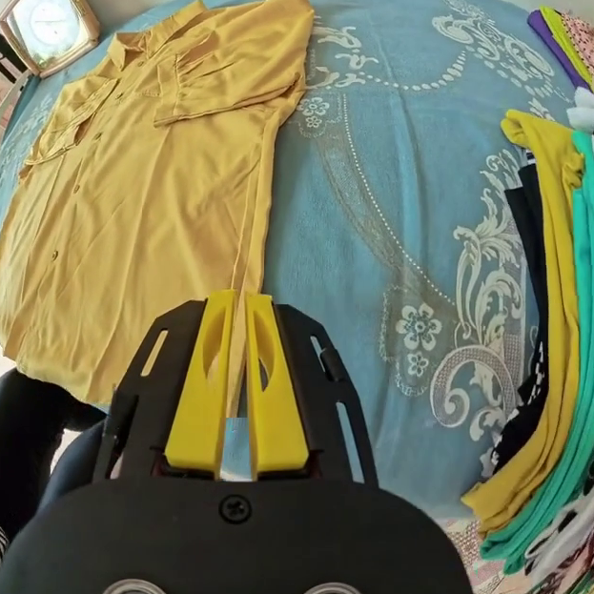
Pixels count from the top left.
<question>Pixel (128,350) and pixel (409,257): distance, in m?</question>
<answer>0.288 m</answer>
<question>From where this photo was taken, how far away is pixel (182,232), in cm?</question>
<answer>25.6 cm</answer>
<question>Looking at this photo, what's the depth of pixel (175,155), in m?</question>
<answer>0.284 m</answer>
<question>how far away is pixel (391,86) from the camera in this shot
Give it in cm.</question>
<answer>26.2 cm</answer>
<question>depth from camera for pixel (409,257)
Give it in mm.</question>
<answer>224 mm</answer>
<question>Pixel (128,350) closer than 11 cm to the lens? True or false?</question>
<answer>false</answer>
